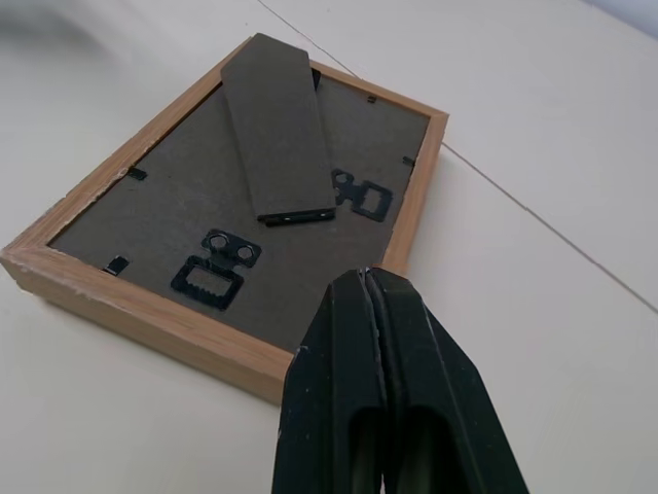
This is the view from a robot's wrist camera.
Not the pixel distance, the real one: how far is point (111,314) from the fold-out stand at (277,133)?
10.0 centimetres
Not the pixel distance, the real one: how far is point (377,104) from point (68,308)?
17.1 centimetres
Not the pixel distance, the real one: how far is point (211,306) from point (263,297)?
1.7 centimetres
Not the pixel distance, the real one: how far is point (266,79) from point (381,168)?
7.2 centimetres
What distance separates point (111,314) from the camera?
12.7 centimetres
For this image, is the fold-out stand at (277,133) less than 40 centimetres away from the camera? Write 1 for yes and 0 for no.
1
